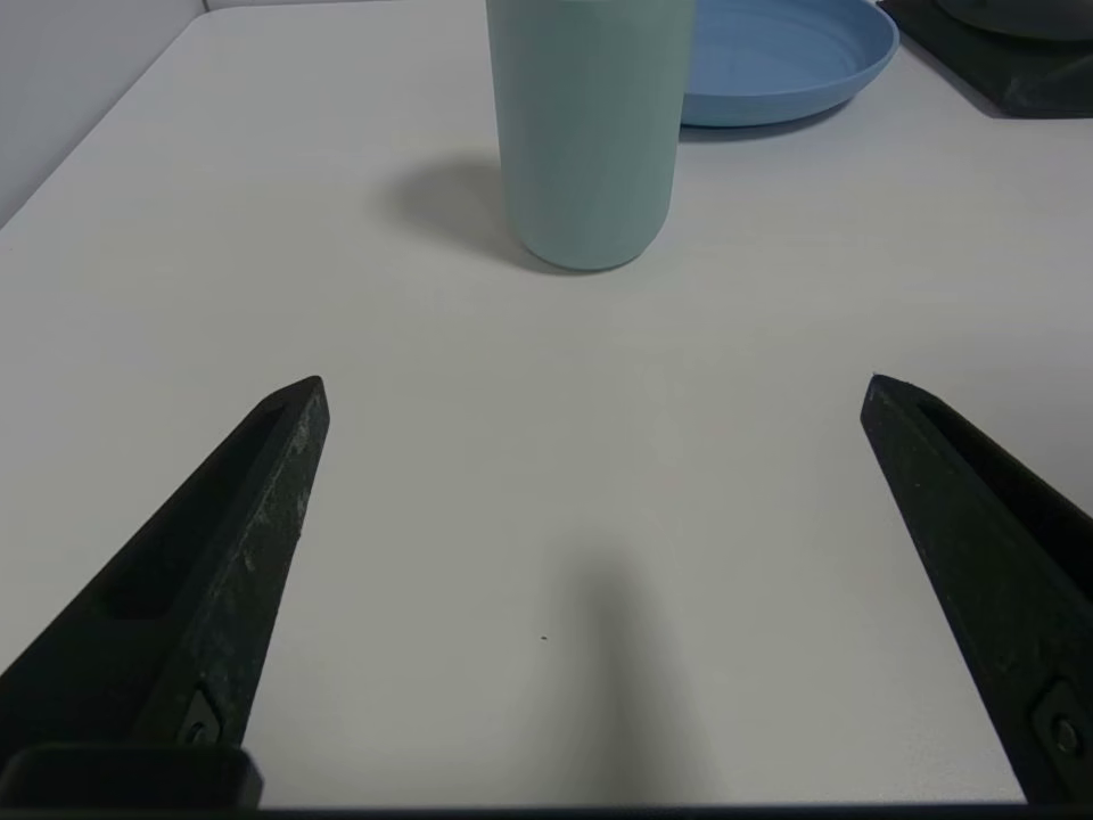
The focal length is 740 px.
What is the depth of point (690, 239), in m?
0.31
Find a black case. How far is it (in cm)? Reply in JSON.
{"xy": [1055, 58], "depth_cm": 36.2}
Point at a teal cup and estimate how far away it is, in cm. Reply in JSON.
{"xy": [590, 55], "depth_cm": 22.7}
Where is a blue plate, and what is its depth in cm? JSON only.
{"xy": [788, 58], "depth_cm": 42.7}
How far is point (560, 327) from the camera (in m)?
0.27
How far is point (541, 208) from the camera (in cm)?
27.5
